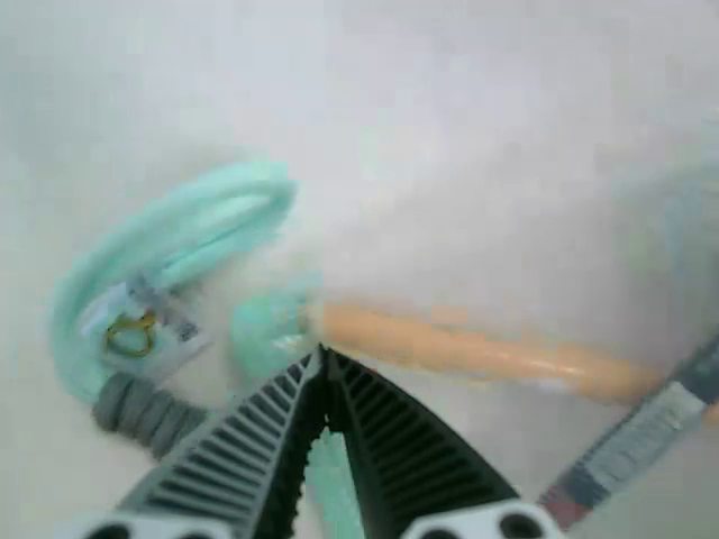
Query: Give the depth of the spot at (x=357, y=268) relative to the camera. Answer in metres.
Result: 0.167 m
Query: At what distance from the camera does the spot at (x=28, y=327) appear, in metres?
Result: 0.175 m
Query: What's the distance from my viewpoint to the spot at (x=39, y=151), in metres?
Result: 0.163 m
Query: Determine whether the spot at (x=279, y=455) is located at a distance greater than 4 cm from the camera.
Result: Yes
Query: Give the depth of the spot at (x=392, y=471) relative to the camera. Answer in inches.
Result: 3.7 in
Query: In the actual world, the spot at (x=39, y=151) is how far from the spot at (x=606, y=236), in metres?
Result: 0.181 m
